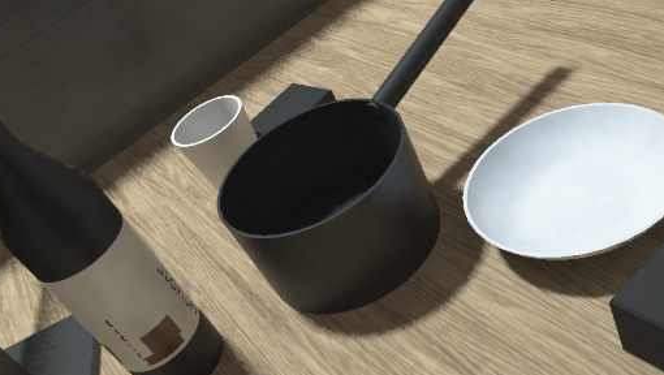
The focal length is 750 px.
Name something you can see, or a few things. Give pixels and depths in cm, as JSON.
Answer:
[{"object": "bowl", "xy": [574, 181], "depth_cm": 59.9}, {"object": "cup", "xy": [219, 146], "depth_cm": 72.6}]

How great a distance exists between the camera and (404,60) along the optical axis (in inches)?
25.87

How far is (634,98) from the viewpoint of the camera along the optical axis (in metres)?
0.651

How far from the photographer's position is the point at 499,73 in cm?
77.0

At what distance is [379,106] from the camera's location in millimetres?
639

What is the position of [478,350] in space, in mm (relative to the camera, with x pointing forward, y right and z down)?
(520, 103, 115)

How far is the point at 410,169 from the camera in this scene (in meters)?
0.586

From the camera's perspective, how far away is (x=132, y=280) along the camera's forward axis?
1.814 feet

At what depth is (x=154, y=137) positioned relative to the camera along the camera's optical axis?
3.301 feet

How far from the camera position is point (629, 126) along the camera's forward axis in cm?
59.1

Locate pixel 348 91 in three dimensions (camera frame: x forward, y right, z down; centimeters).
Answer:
(87.6, 1.9, -11.2)
